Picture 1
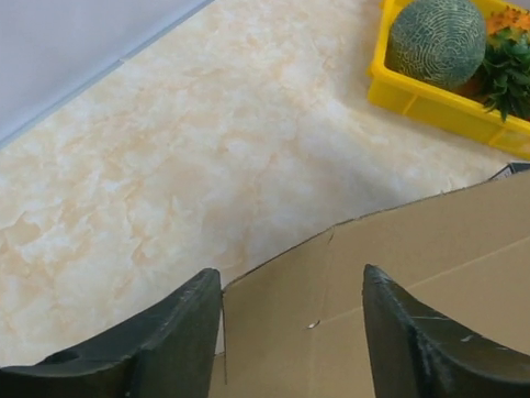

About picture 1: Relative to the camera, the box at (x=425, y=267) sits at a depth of 0.23 meters.
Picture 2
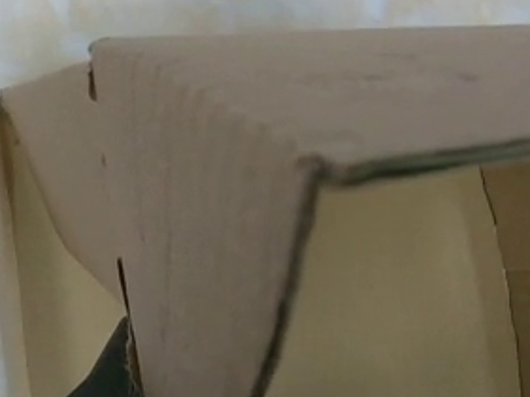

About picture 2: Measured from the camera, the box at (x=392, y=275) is 0.36 meters away.
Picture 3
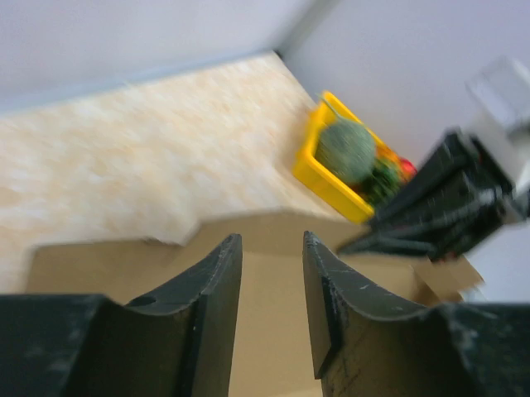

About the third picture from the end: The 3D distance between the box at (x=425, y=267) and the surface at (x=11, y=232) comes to 0.35 meters.
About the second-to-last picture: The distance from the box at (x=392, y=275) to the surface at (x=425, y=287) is 0.02 meters.
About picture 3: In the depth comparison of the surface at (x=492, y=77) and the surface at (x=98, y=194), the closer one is the surface at (x=492, y=77).
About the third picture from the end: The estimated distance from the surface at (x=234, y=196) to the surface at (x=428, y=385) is 0.39 meters.
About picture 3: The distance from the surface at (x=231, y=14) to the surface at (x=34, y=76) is 0.31 meters.
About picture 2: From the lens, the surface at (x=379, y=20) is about 0.39 meters away.
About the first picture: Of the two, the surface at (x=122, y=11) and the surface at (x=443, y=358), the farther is the surface at (x=122, y=11).
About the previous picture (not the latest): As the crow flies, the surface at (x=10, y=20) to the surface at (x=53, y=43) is 0.02 meters.
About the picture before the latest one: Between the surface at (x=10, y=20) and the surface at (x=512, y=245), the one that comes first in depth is the surface at (x=10, y=20).
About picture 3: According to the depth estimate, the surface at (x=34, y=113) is 0.36 meters from the camera.
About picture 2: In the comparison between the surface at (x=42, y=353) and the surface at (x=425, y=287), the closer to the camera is the surface at (x=42, y=353).
